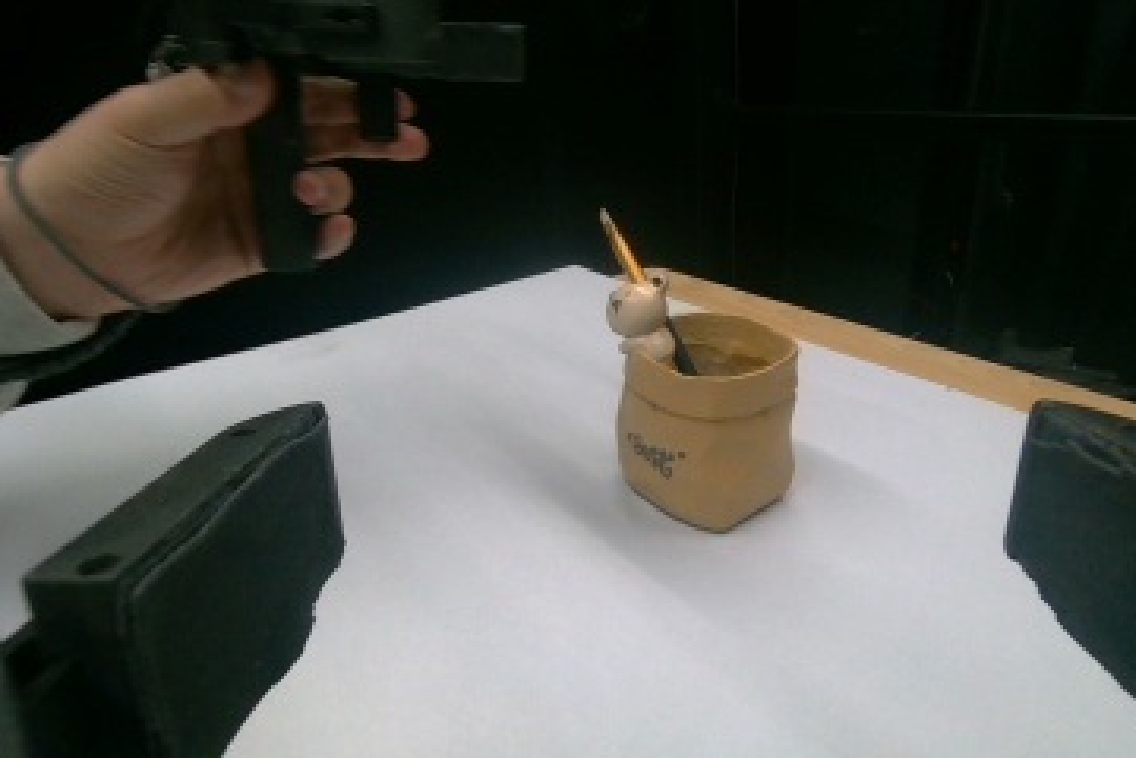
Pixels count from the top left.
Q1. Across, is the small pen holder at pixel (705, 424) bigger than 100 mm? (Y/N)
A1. N

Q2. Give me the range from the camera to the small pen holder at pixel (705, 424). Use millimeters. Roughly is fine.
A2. 284

